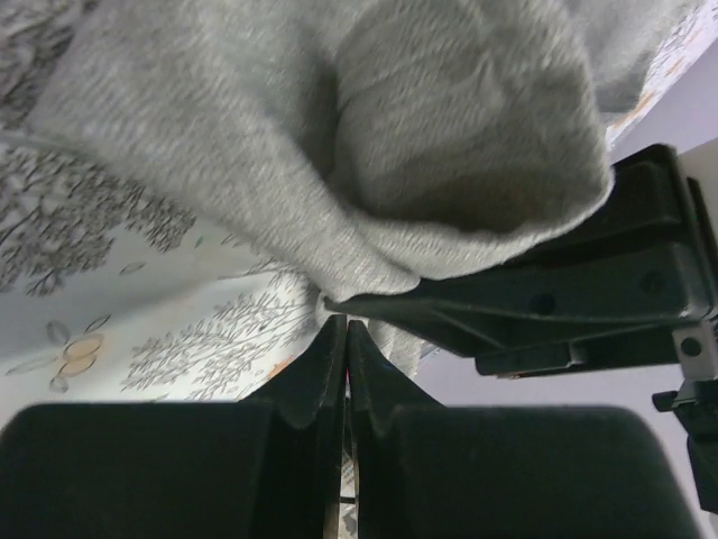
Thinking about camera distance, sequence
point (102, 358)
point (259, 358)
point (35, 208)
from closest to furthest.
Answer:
point (35, 208) → point (102, 358) → point (259, 358)

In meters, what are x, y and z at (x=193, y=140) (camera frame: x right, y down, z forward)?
(-0.024, -0.021, 0.068)

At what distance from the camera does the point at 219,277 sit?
0.136m

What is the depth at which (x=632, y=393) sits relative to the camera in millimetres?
591

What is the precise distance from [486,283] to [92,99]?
13.4 centimetres

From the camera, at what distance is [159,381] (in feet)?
0.516

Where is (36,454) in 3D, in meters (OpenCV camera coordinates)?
(-0.022, 0.013, 0.031)

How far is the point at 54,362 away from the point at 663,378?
0.673 metres

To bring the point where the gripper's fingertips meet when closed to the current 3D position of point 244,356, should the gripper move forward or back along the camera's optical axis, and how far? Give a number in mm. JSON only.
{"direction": "forward", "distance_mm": 45}

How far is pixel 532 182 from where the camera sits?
0.082 m

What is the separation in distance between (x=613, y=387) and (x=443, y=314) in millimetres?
560

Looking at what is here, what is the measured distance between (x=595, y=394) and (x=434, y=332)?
0.547m

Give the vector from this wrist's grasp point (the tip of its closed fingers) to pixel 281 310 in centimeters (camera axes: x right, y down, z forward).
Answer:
(-2.8, -0.2, 3.7)

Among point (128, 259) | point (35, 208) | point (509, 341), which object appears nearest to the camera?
point (35, 208)

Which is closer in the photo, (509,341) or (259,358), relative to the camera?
(509,341)

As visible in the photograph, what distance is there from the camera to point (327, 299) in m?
0.178

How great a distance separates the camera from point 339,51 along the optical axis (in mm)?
95

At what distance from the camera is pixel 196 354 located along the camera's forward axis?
6.38 inches

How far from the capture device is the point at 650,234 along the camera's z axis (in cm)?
14.0

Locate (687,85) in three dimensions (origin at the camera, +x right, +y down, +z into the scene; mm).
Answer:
(378, -210, 487)

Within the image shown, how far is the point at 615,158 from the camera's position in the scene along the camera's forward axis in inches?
21.19

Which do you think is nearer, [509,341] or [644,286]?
[644,286]

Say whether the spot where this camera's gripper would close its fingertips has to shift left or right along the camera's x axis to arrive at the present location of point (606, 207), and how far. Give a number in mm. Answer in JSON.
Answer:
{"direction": "right", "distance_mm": 87}

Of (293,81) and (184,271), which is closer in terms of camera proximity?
(293,81)

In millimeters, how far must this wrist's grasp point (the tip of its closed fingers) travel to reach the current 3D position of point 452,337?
69

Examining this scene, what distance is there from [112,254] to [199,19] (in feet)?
0.185

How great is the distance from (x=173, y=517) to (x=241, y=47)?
78mm
